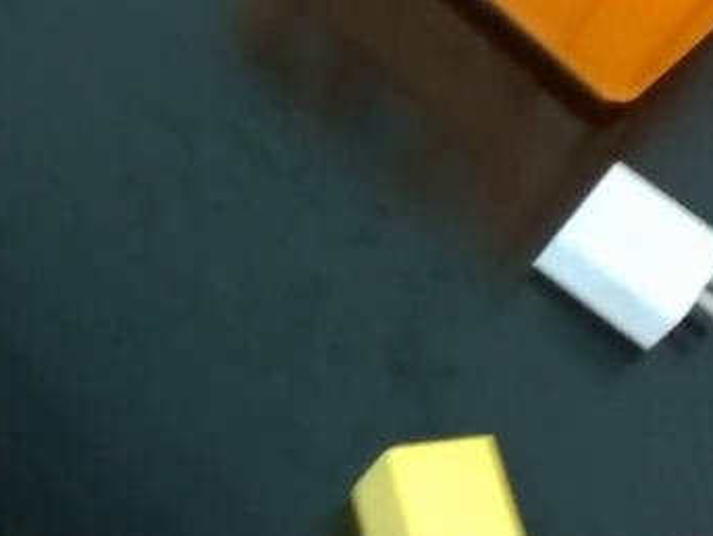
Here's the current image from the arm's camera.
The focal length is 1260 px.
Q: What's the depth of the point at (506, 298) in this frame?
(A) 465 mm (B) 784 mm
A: (A) 465 mm
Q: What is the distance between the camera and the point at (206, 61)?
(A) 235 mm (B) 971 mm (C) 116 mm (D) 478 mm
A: (D) 478 mm
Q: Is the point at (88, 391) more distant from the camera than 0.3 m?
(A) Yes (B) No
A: (A) Yes
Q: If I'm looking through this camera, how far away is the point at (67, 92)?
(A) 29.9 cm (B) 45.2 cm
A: (B) 45.2 cm
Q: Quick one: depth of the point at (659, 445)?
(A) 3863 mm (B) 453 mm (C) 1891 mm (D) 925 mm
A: (B) 453 mm
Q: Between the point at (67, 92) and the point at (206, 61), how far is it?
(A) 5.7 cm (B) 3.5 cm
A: (A) 5.7 cm
